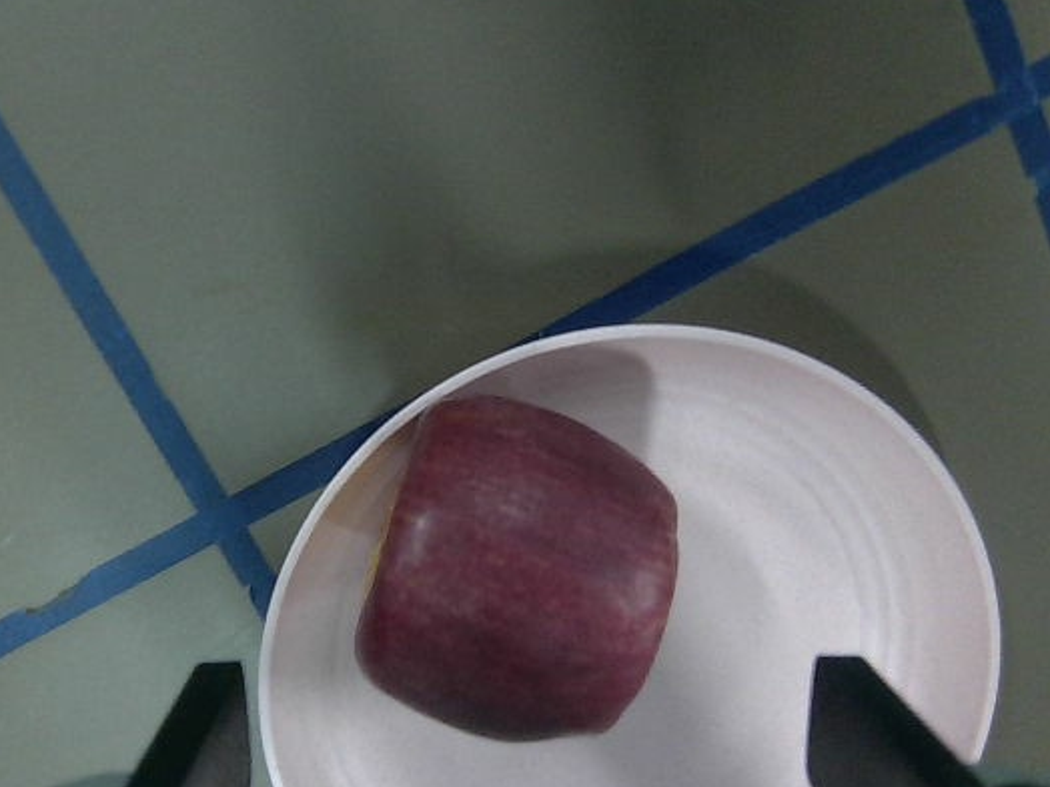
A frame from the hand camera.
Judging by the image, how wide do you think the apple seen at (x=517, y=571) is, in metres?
0.060

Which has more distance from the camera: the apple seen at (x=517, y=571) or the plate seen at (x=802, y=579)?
plate

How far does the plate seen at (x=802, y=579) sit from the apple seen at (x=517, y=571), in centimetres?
11.6

